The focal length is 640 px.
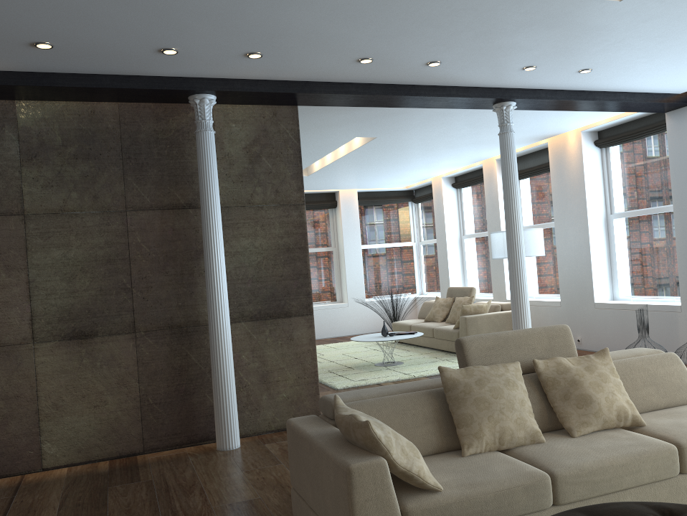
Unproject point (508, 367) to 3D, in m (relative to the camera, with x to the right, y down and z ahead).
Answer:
(0.93, 0.62, 3.55)

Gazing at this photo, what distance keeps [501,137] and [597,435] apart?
3.57 meters

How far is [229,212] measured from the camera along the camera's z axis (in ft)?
18.2

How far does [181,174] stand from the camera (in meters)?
5.42

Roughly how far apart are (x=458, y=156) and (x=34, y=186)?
656cm

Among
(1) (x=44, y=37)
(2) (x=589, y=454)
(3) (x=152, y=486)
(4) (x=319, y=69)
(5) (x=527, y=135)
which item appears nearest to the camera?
(2) (x=589, y=454)

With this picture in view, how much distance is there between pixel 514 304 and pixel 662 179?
312 centimetres

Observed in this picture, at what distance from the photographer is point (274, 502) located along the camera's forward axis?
3.90 meters

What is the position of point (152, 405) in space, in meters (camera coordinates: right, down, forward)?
(-1.58, 1.21, 5.27)

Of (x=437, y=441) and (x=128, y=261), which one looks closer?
(x=437, y=441)

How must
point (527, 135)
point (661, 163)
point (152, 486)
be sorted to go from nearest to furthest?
point (152, 486)
point (661, 163)
point (527, 135)

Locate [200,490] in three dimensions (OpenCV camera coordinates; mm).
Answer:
(-949, 1542, 4222)

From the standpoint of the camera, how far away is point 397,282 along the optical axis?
1387cm

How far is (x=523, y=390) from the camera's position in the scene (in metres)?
3.48

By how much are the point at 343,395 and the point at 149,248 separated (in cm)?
257

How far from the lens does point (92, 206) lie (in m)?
5.17

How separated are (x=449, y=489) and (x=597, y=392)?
121 cm

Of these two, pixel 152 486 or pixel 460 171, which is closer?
pixel 152 486

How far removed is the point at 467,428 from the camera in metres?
3.27

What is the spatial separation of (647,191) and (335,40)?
5.35 m

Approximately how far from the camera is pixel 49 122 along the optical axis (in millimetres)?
5091

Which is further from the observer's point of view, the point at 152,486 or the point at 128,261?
the point at 128,261

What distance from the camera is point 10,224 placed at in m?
4.96
